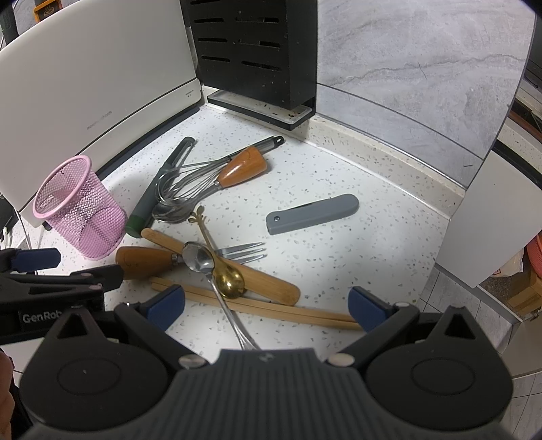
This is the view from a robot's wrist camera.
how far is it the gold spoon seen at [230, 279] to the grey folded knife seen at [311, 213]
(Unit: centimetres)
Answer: 10.5 centimetres
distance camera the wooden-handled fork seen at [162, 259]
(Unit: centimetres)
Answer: I'd say 22.8 centimetres.
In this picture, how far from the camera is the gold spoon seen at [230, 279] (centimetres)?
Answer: It's about 21.9 centimetres away.
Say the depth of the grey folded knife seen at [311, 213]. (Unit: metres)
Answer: I'd estimate 0.254 metres.
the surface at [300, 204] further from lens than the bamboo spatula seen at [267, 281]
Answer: yes
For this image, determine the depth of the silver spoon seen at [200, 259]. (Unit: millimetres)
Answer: The depth is 228 millimetres.
